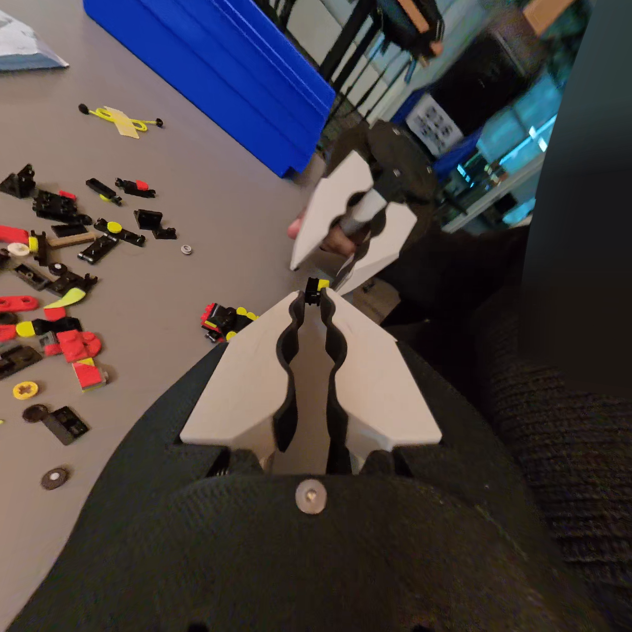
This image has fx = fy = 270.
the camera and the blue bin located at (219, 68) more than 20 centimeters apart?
Yep
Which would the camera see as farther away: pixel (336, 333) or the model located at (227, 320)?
The model located at (227, 320)
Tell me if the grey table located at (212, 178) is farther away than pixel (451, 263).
Nope
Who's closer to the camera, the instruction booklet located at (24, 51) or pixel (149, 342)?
Pixel (149, 342)
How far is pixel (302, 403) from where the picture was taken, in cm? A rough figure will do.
22 centimeters
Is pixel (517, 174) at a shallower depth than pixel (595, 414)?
Nope
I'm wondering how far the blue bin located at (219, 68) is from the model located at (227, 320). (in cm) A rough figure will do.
32 centimeters
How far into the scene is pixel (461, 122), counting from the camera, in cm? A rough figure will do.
19 centimeters
